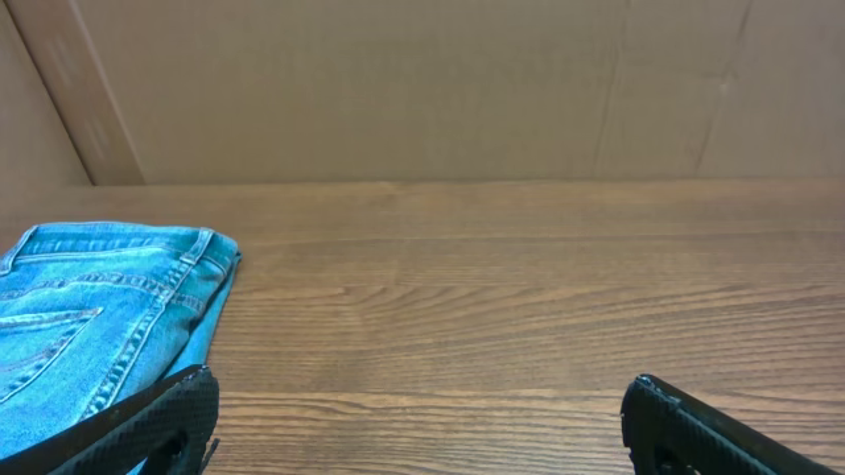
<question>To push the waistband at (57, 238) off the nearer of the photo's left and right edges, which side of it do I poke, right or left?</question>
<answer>right</answer>
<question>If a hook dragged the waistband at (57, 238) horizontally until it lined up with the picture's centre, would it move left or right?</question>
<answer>right</answer>
